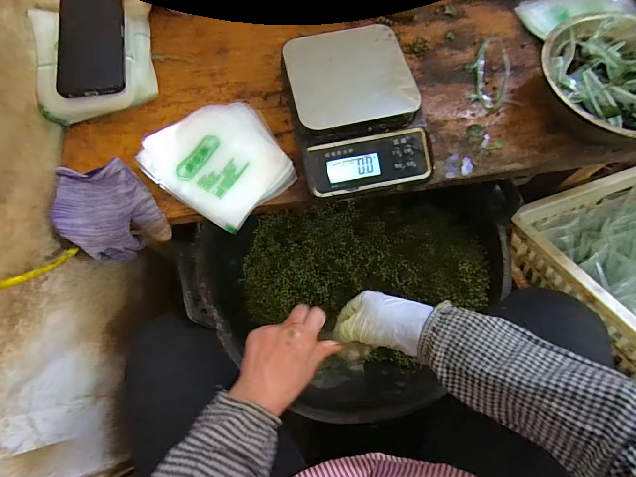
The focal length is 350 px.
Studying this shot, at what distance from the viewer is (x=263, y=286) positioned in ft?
1.980

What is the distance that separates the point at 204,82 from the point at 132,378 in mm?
408

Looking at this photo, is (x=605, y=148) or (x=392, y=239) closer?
(x=605, y=148)

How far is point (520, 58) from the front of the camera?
485mm

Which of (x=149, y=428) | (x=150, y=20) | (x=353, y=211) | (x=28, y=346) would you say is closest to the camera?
(x=28, y=346)

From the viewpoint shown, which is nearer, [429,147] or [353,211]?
[429,147]

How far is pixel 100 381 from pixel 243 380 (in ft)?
0.823

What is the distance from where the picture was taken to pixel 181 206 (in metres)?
0.409

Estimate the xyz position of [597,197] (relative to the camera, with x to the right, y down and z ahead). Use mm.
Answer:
(462, -68, 571)

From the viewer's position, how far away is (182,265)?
1.482ft

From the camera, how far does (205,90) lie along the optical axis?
480 mm

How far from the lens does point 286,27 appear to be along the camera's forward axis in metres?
0.518

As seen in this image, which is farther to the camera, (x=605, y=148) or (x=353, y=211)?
(x=353, y=211)

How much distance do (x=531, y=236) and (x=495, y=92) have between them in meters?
0.211

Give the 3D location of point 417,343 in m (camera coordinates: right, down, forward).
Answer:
(0.100, 0.106, 0.349)

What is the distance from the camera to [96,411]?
0.442 meters

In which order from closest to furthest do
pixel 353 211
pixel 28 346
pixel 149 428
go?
pixel 28 346, pixel 149 428, pixel 353 211

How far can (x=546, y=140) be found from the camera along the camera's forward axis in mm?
440

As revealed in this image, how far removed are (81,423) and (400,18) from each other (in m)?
0.691

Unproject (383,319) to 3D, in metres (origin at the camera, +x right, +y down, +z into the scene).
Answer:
(0.069, 0.086, 0.364)

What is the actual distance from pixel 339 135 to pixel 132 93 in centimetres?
27.1

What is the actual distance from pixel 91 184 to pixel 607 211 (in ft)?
2.470

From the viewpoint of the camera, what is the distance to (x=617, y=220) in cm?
54.6
